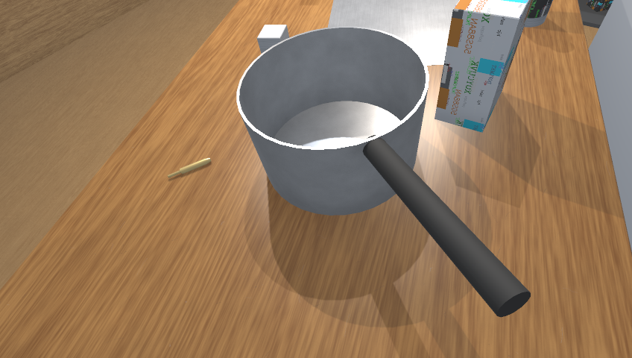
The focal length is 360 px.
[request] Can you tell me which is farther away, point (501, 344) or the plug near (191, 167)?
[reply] the plug near (191, 167)
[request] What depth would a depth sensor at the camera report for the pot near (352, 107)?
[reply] 50.5 centimeters
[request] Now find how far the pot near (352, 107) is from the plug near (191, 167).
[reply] 23.7 centimeters
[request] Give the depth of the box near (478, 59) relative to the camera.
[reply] 38.1 centimeters
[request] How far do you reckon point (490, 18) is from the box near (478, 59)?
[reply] 4.6 centimeters
